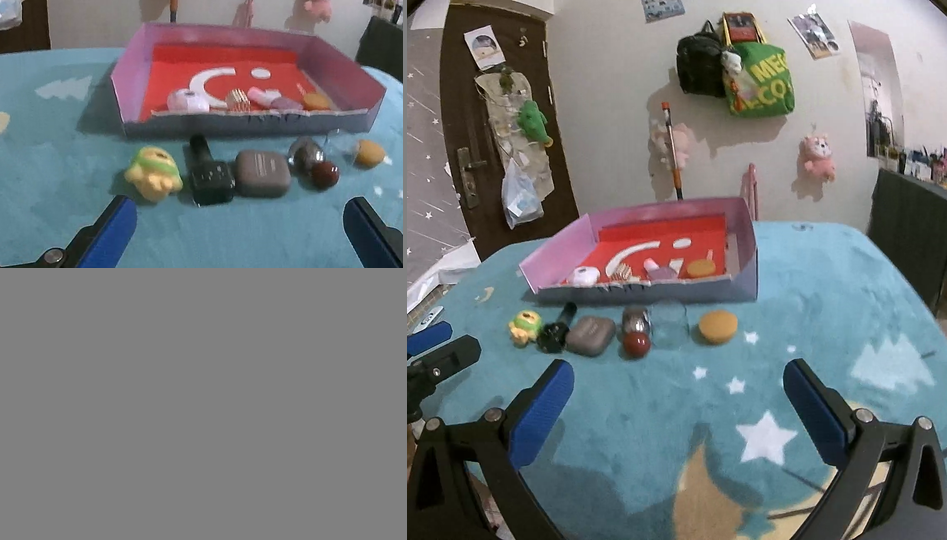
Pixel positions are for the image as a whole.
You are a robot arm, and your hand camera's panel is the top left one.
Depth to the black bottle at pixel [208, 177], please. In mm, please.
215 millimetres.
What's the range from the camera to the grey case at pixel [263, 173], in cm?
22.9 centimetres.
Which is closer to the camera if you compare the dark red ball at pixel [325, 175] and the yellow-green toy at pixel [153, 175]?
The yellow-green toy.
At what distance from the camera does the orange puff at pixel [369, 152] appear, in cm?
27.8 centimetres.
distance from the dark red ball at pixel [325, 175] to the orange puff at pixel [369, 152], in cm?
8.0 centimetres.
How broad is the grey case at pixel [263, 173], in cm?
4.9 centimetres.
